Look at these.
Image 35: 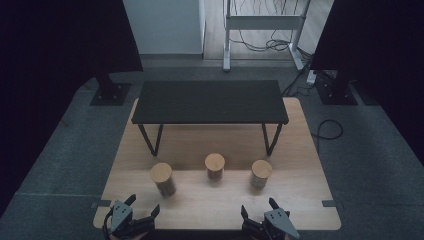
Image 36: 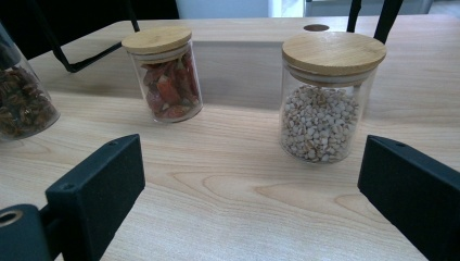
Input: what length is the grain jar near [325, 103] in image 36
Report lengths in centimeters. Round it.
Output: 11 centimeters
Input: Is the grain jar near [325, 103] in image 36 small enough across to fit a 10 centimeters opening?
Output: Yes
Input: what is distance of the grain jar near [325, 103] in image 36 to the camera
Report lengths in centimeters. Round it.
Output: 17 centimeters
